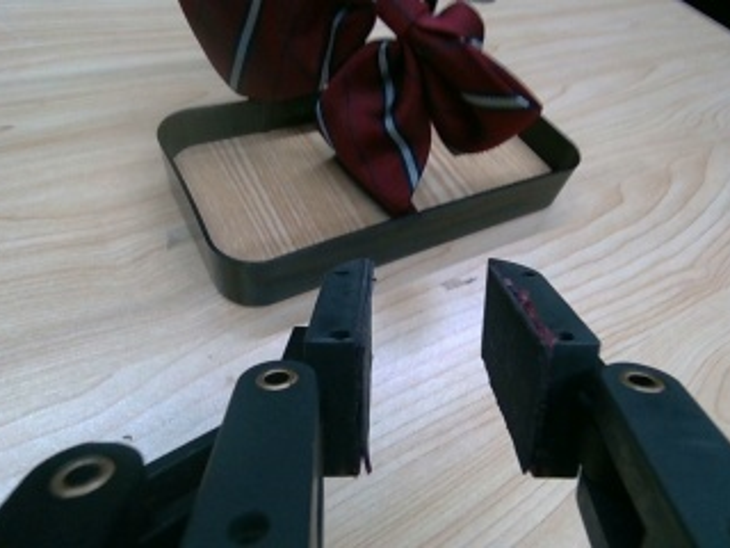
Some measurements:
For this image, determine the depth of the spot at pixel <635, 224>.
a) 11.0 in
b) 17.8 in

a) 11.0 in

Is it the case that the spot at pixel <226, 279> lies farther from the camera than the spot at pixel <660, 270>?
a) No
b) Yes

a) No

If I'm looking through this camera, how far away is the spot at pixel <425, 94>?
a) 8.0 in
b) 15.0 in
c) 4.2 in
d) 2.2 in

a) 8.0 in

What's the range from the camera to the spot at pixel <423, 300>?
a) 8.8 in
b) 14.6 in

a) 8.8 in

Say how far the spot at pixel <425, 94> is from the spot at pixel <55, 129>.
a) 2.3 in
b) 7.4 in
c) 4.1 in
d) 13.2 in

b) 7.4 in

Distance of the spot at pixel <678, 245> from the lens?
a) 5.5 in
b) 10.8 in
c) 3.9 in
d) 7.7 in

b) 10.8 in

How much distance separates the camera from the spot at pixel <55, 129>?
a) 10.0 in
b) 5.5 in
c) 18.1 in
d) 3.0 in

a) 10.0 in

